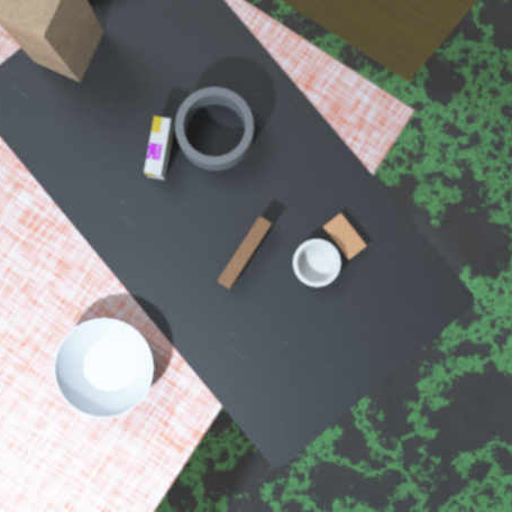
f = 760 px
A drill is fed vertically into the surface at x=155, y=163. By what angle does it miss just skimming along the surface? 90 deg
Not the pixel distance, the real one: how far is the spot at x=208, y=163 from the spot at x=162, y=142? 6 cm
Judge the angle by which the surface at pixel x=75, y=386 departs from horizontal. 56 deg
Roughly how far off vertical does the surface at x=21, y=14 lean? 90 deg
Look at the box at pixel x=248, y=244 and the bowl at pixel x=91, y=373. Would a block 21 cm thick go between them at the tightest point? no
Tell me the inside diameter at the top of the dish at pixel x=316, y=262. 5 cm
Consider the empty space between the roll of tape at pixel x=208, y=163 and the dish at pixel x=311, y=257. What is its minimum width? 13 cm
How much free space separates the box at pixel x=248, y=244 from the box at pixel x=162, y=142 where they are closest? 13 cm
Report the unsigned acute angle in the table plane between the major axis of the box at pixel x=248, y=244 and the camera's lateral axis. 57 deg
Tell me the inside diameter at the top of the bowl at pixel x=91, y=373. 12 cm
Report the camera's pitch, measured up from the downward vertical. 2 deg
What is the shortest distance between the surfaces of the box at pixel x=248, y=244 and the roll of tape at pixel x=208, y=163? 7 cm
